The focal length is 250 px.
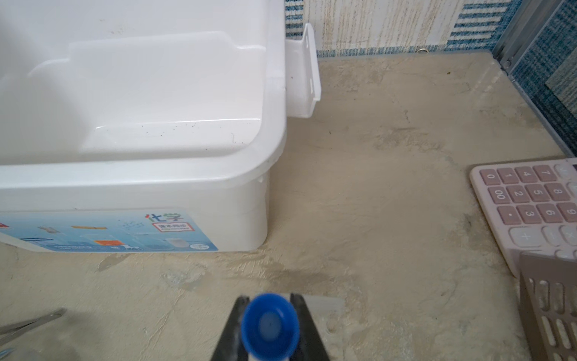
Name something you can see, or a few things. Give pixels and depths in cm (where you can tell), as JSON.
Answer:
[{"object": "beige worktop", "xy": [381, 201], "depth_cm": 30.4}, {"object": "open white plastic bin", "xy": [243, 198], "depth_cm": 16.2}, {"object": "clear blue-capped test tube", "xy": [268, 337]}]

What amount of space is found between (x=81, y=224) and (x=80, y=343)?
4.80 inches

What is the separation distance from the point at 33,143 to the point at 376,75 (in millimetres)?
481

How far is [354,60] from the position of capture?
0.441 m

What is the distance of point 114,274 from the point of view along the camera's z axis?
26.3 cm

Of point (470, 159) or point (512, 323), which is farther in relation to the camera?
point (470, 159)

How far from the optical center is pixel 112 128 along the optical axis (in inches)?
14.23

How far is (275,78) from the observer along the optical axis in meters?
0.151

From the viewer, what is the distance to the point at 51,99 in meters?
0.300

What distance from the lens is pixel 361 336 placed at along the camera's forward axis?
0.774 ft

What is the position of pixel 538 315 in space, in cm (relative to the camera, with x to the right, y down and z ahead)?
(19.7, 9.9, 22.3)

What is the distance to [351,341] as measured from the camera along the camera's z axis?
234mm

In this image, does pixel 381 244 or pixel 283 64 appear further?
pixel 381 244

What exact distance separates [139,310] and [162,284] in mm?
29

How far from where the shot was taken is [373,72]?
1.391 ft

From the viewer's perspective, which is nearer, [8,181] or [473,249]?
[8,181]

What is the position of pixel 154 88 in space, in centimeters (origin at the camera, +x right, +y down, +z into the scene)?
(-17.9, -11.5, 32.2)

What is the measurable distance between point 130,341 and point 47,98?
11.46 inches
